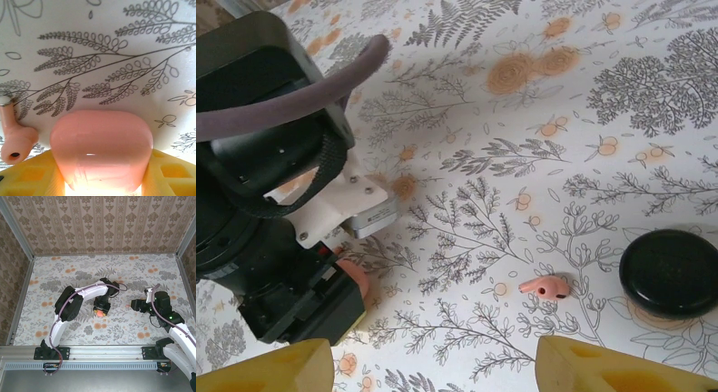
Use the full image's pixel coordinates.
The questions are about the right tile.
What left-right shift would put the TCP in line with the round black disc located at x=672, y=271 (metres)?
For the round black disc located at x=672, y=271: 0.128 metres to the right.
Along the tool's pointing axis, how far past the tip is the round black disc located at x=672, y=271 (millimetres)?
86 millimetres along the approach axis.
